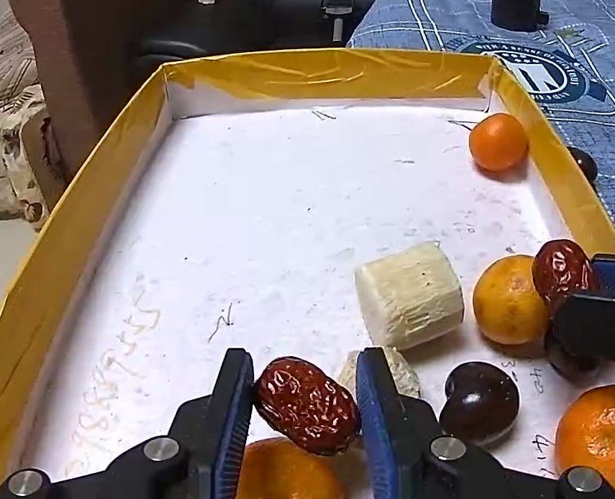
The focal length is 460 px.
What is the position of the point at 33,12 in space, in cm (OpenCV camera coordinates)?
(-70.7, -61.3, 92.0)

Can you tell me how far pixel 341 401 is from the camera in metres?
0.112

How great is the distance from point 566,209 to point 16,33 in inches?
86.76

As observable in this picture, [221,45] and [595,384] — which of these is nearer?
[595,384]

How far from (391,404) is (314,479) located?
38mm

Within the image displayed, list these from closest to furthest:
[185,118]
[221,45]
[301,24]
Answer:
[185,118], [221,45], [301,24]

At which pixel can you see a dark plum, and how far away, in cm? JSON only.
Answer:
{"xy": [479, 403], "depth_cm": 13.1}

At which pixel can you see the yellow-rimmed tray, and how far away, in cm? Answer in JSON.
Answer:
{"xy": [118, 142], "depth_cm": 23.5}

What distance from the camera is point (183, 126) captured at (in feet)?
0.987

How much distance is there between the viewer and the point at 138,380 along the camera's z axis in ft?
0.548

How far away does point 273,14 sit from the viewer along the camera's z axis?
1.446 meters

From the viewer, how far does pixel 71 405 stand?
0.158 m

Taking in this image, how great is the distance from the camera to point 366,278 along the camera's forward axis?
161 millimetres

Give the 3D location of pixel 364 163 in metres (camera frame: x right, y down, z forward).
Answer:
(0.032, -0.049, 0.257)

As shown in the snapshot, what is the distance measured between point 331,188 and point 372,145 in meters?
0.048

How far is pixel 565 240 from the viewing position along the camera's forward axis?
126 millimetres

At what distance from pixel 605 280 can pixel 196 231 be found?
0.183 metres

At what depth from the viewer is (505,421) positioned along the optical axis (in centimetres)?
13.2
